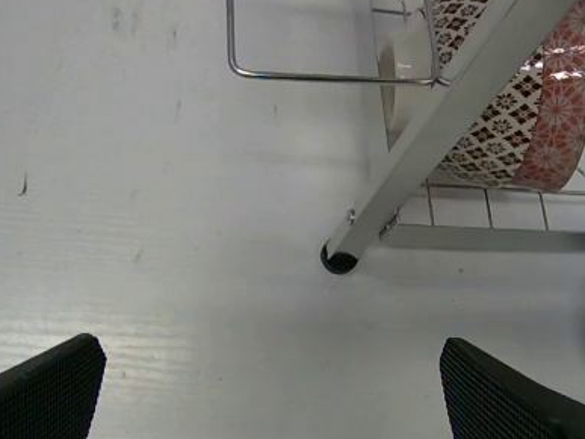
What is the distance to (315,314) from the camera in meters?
0.357

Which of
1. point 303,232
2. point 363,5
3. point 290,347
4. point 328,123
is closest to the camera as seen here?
point 290,347

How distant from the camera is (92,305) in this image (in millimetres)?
335

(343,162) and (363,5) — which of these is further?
(363,5)

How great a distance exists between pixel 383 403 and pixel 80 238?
8.02 inches

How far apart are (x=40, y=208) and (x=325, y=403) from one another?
0.204 meters

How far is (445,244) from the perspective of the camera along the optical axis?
38.7cm

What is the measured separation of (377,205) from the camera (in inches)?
11.30

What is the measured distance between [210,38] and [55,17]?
0.335 feet

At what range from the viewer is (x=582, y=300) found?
0.393m

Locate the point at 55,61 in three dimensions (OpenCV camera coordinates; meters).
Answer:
(-0.152, -0.101, 0.390)

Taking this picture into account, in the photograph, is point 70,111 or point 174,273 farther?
point 70,111

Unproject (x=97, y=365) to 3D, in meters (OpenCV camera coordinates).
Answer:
(-0.049, 0.037, 0.145)

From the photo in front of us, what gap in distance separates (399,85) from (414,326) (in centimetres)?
14.6

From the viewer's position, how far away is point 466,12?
0.293 metres

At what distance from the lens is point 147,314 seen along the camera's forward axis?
33.9 centimetres

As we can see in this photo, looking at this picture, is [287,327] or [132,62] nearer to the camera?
[287,327]

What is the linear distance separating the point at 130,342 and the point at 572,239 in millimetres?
295

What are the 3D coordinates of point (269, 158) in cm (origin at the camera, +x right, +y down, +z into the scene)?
(-1.5, -3.9, 39.1)

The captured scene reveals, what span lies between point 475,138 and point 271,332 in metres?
0.157

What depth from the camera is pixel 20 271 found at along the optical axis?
335 mm

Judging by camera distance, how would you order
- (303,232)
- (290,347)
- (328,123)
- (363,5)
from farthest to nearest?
(363,5)
(328,123)
(303,232)
(290,347)

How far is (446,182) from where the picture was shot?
13.56 inches
